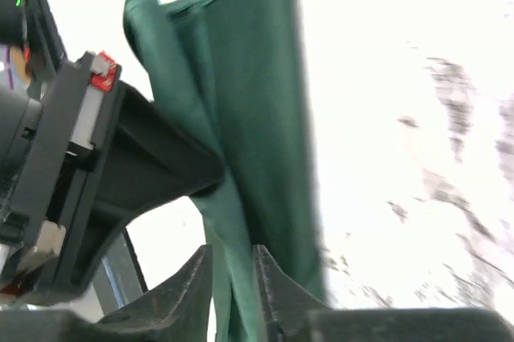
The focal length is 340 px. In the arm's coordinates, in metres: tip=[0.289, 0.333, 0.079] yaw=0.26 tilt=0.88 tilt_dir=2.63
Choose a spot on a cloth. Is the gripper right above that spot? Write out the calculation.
Cloth: at (220, 59)
Where the gripper would land: (301, 219)
Gap right in the image ~ -0.052 m
Gap up in the image ~ 0.086 m
Image right, in the arm's axes = (cos(yaw), sin(yaw)) = (cos(0.26), sin(0.26)) = (0.966, 0.257)
Image up, in the arm's axes = (-sin(yaw), cos(yaw)) = (-0.257, 0.966)
Move = gap right * image right + gap up * image up = -0.052 * (0.966, 0.257) + 0.086 * (-0.257, 0.966) = (-0.072, 0.070) m
Target = tip + move = (0.289, 0.333) + (-0.072, 0.070) = (0.217, 0.403) m
Distance to move = sqrt((-0.072)**2 + 0.070**2) = 0.100 m
Lined up (within 0.02 m)? 0.100 >= 0.02, so no
